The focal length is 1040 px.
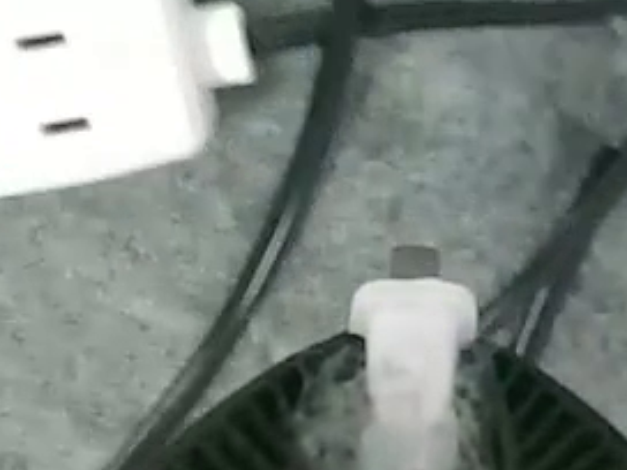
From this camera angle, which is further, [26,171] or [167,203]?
[167,203]

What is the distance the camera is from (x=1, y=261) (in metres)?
0.184

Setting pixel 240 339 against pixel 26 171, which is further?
pixel 240 339

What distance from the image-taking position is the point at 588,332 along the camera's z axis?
0.182m

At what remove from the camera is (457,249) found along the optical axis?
0.586 ft

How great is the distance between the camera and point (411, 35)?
169 millimetres

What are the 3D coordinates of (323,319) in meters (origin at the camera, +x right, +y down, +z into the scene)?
(0.002, 0.015, 0.183)

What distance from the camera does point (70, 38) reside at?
149mm

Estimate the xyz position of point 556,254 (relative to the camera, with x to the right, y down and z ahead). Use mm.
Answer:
(42, 4, 178)

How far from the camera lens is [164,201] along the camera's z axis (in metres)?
0.179

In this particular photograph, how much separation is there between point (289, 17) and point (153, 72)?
2.7 cm

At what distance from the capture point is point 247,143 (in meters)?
0.175

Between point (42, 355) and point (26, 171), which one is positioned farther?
point (42, 355)

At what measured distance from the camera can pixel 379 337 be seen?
0.124 m

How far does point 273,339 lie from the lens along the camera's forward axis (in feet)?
0.607

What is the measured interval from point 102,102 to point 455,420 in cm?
6.8

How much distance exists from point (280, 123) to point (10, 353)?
0.061 m

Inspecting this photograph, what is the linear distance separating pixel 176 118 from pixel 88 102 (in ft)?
0.039

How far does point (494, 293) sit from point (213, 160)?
0.053 m

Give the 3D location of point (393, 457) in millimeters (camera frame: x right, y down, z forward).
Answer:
(9, 25, 119)
